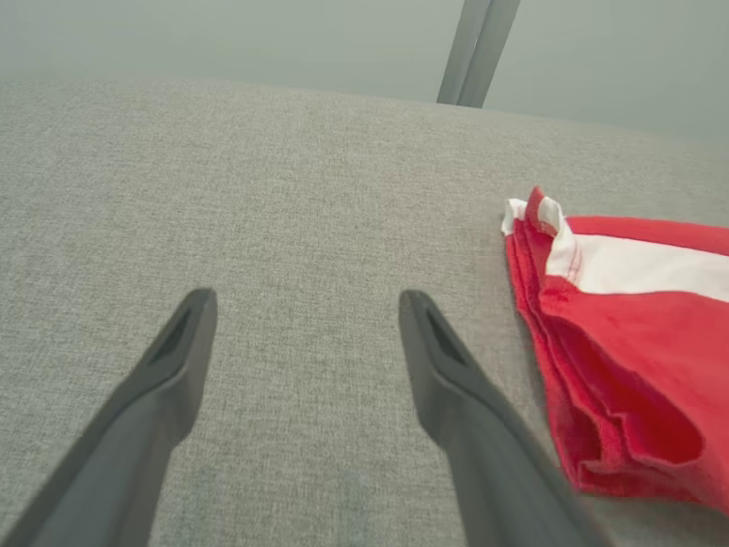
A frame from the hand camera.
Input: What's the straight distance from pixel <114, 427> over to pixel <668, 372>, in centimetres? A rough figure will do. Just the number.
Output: 19
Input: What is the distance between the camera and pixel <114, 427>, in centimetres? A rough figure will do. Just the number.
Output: 6
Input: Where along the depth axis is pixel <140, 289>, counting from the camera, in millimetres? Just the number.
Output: 187
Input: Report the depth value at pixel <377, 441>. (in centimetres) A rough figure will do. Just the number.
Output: 16
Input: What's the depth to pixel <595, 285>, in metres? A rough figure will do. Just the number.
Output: 0.22
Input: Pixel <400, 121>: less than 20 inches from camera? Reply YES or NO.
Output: YES
